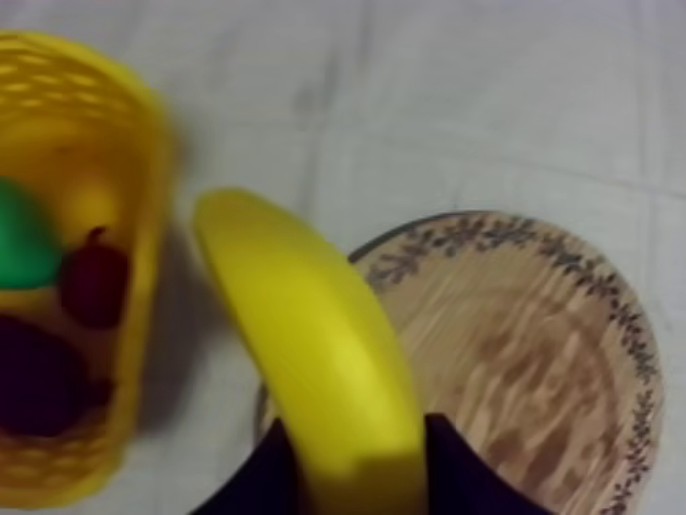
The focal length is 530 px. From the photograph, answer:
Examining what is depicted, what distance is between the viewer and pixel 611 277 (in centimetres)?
36.7

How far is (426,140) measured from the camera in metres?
0.373

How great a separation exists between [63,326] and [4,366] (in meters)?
0.047

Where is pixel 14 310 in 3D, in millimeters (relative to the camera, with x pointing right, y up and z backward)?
(-212, -34, -293)

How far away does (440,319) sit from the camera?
0.356 m

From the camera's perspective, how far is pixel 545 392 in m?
0.358

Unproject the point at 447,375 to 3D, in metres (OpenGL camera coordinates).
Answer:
(0.071, -0.081, -0.353)

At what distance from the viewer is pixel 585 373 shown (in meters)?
0.362

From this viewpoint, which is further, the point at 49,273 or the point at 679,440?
the point at 679,440

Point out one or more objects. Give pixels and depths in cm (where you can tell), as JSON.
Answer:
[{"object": "yellow basket", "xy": [137, 330]}, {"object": "banana", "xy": [299, 321]}, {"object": "wooden board", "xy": [544, 356], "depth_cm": 36.1}, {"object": "dark mass", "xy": [8, 370], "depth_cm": 27.2}]

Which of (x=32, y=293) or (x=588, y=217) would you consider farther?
(x=588, y=217)

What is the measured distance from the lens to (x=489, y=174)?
380 mm

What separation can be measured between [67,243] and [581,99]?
40.6 cm

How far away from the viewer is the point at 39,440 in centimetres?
27.0

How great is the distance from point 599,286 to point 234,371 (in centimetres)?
27.1

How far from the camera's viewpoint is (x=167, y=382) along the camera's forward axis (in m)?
0.336

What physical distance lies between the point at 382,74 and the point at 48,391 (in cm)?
31.0
